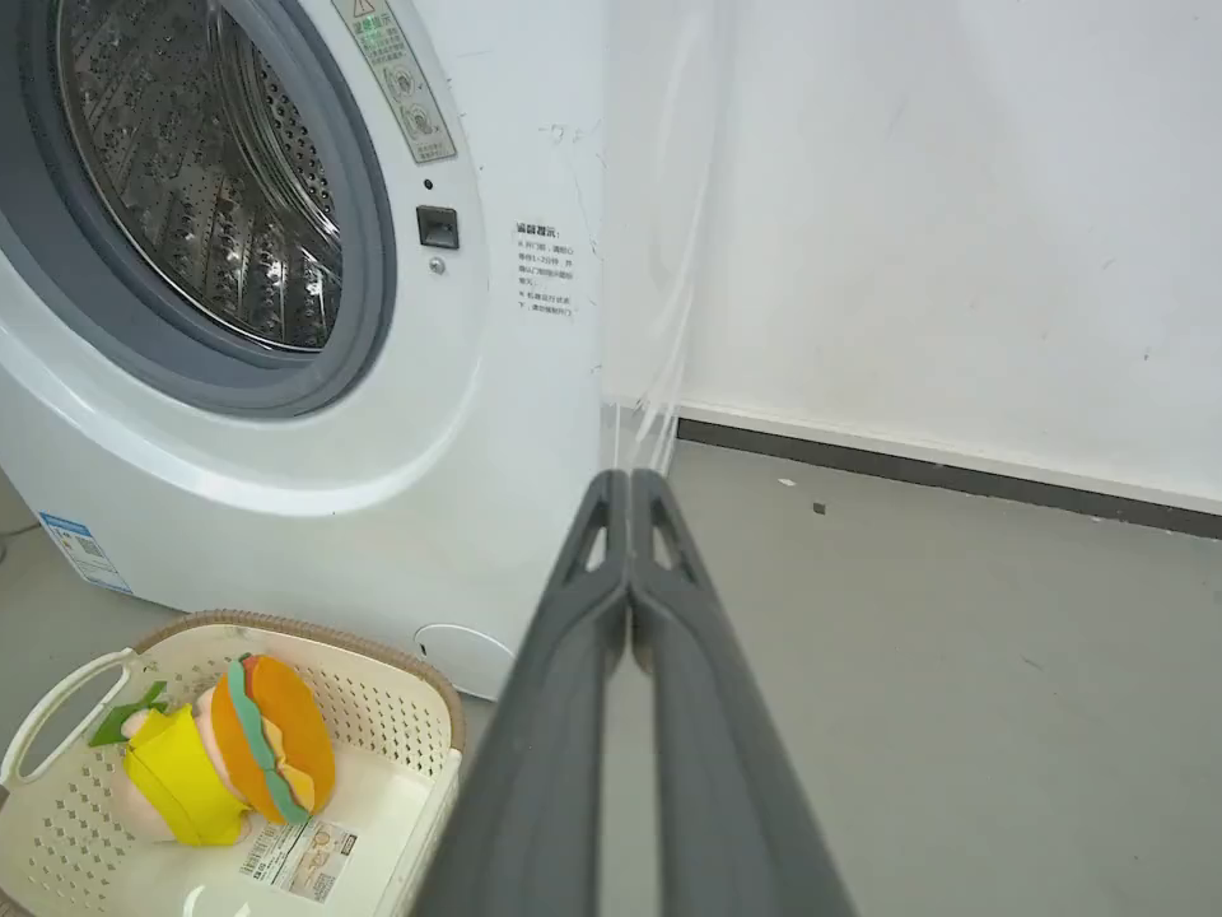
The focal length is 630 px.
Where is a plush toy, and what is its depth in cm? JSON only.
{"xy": [227, 759], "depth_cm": 48.8}
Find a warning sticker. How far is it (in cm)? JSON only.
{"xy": [299, 851], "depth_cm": 52.2}
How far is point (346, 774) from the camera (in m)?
0.58
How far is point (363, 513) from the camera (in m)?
0.48
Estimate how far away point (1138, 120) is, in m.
0.62
